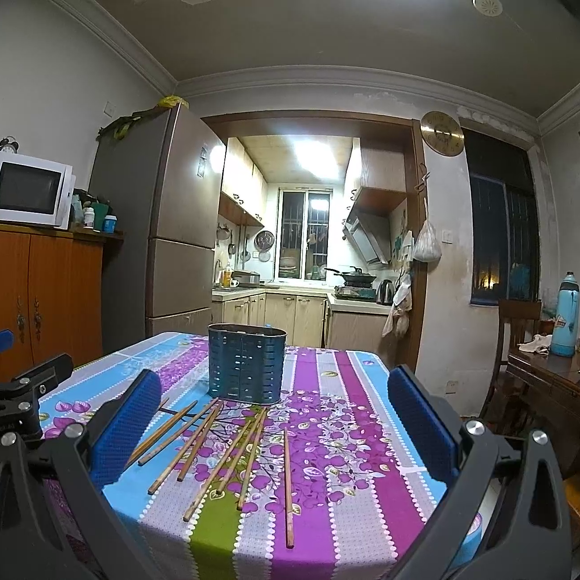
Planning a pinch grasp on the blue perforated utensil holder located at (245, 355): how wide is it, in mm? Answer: Around 143 millimeters, I'd say.
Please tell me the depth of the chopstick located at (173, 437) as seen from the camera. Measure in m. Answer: Its depth is about 0.352 meters.
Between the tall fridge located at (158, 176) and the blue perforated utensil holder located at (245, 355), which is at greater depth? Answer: the tall fridge
